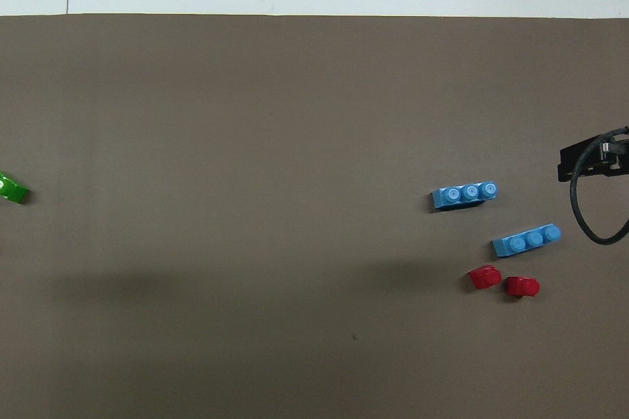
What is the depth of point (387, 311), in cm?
84.2
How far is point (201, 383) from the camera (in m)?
0.823
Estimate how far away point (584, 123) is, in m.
0.879
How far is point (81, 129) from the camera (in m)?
0.878
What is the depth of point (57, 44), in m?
0.889
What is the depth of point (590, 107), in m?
0.882
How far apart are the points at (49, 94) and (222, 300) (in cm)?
49.3
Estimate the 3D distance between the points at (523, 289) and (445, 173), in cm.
23.7
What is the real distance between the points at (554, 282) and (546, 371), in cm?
15.5
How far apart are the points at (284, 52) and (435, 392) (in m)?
0.664
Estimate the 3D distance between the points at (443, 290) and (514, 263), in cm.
13.6
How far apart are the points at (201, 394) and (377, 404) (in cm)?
30.3
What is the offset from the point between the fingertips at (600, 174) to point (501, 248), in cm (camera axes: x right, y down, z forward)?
1.6, 10.5, 26.8
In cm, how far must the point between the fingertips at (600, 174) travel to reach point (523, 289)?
30.0
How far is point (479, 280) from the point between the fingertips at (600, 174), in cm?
30.9
